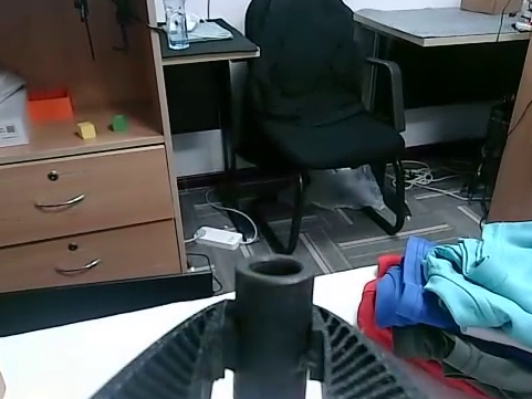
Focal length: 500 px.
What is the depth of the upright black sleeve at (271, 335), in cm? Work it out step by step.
Real size: about 1.9 cm
Edges: (236, 334), (312, 337)
Size in pixels = sqrt((312 - 236)^2 + (337 - 334)^2) = 76 px
Distance = focal length * real size / size in pixels = 500 * 1.9 / 76 = 12.5 cm
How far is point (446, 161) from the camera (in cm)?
256.1
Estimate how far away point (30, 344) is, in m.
0.44
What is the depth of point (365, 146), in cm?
171.6
